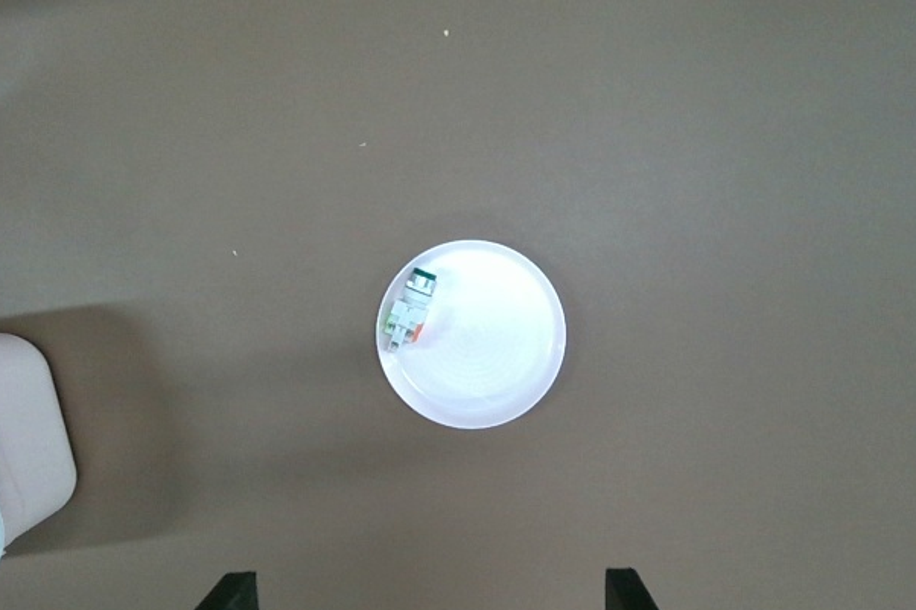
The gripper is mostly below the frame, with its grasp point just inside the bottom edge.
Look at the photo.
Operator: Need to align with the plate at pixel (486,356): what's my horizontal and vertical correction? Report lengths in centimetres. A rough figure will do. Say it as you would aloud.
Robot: Right: three centimetres and up: two centimetres
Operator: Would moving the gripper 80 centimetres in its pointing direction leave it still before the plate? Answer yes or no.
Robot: No
